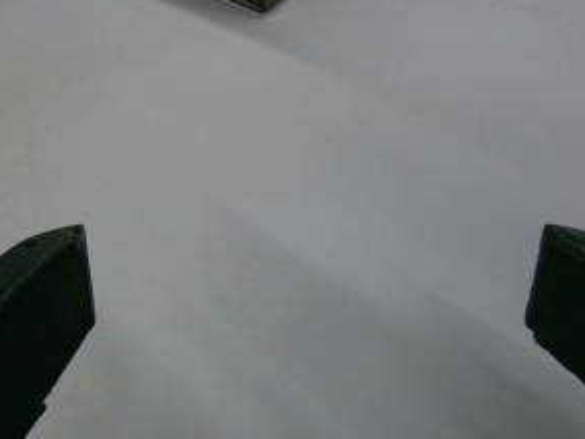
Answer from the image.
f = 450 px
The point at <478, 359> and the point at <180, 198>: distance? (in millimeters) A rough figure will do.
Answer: 107 mm
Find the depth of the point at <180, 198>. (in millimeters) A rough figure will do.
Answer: 159 mm
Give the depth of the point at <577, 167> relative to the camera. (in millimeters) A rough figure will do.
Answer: 148 mm
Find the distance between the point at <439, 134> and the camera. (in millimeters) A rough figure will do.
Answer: 160 mm
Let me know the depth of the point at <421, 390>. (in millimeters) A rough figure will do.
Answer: 120 mm
